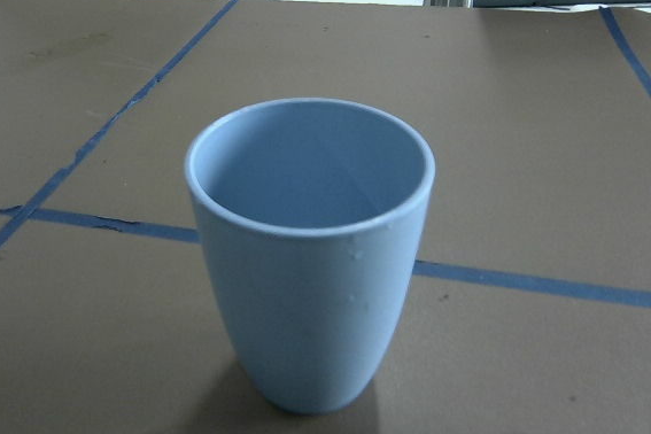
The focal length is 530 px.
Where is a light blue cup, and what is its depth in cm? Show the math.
Position in the image: (310, 190)
Edge pixels: (294, 99), (361, 391)
Span in pixels = sqrt((361 - 294)^2 + (391 - 99)^2) = 300 px
Actual span ≈ 11.6 cm
Distance from the camera = focal length * actual span / span in pixels = 530 * 11.6 / 300 = 20.5 cm
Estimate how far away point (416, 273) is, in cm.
26.7
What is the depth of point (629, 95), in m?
0.412
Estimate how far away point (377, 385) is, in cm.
21.7
